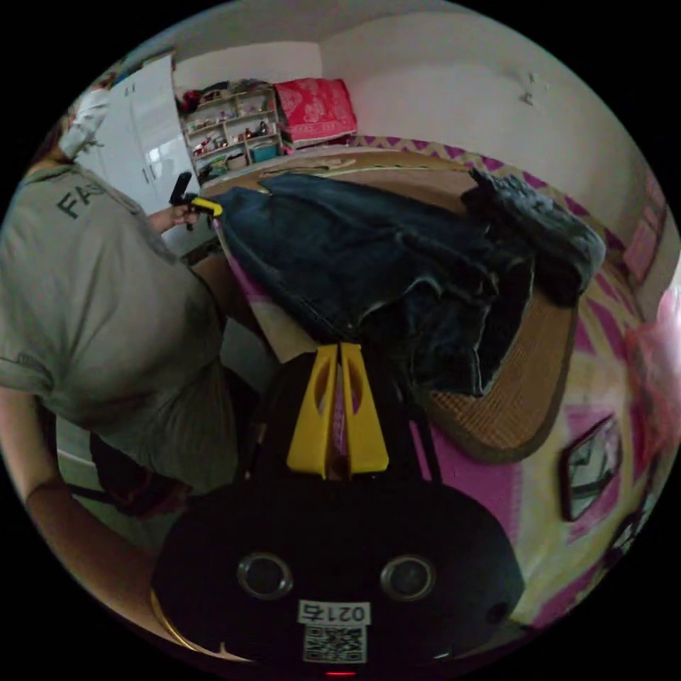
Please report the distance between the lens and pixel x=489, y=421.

Maybe 19.5 cm.

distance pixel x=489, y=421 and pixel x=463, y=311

I get 14.2 cm.

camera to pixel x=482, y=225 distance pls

40.2 cm or so.

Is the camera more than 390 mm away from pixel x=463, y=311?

No

